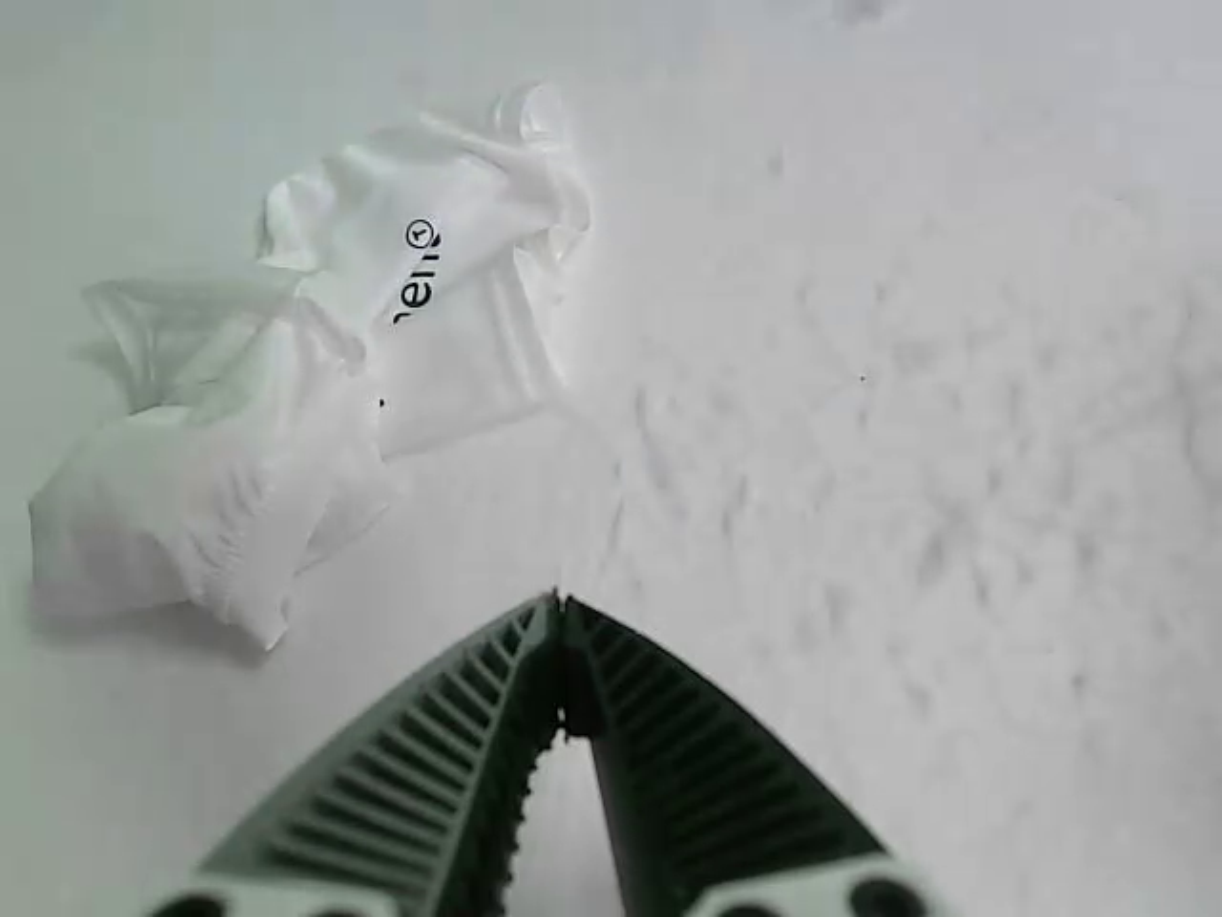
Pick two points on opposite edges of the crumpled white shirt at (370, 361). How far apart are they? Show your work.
Real span ~ 22.6 cm
Edge pixels: (33, 550), (576, 247)
Span in pixels = sqrt((576 - 33)**2 + (550 - 247)**2) = 622 px
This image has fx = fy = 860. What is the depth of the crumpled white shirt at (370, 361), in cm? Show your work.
Depth = focal length * real span / span in pixels = 860 * 22.6 / 622 = 31.2 cm
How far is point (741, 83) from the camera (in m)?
0.36
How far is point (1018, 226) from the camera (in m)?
0.32
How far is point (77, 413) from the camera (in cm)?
36.7
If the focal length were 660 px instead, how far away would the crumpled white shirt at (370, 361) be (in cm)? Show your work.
Depth = focal length * real span / span in pixels = 660 * 22.6 / 622 = 24.0 cm
